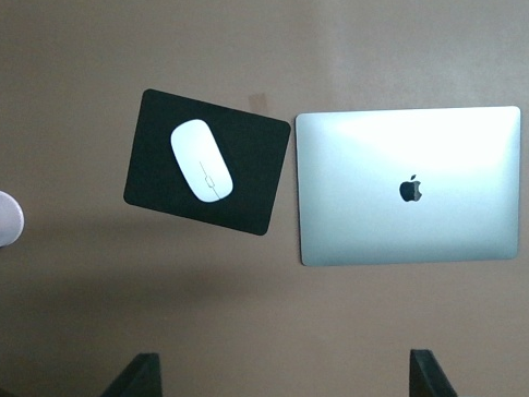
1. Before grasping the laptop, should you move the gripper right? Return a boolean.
True
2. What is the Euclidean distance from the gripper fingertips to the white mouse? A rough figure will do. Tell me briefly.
Estimated at 441 mm.
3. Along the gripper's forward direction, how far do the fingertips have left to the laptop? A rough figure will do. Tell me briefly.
421 mm from the fingertips.
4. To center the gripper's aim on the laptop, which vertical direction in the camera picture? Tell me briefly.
Up, as the camera sees it.
